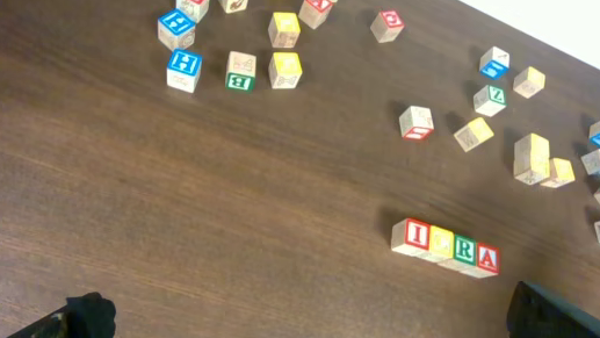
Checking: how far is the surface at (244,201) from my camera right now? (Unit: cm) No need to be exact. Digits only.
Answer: 40
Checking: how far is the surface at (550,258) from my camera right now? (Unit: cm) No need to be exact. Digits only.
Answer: 49
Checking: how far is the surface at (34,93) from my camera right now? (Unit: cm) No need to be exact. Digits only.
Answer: 37
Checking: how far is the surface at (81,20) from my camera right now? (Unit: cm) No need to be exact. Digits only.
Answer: 42
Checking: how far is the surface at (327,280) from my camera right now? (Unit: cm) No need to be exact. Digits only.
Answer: 39
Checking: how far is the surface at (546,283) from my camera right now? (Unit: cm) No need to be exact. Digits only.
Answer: 47
